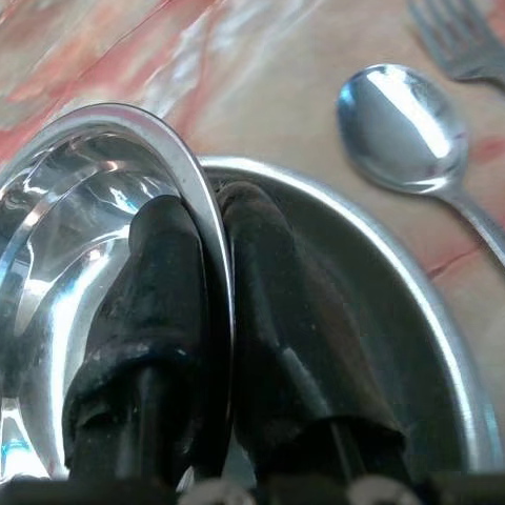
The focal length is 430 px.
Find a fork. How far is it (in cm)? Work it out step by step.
Location: (470, 38)
Edges: (444, 73), (495, 35)
Apparent size = sqrt((495 - 444)^2 + (73 - 35)^2) = 64 px
Actual size ≈ 2.4 cm
Depth = focal length * actual size / apparent size = 430 * 2.4 / 64 = 16.1 cm
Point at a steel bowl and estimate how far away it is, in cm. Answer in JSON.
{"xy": [54, 284], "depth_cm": 16.5}
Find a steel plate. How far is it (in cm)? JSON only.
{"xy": [402, 305], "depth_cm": 12.2}
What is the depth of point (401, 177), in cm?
14.1
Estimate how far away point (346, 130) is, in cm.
16.2
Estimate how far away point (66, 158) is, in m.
0.146
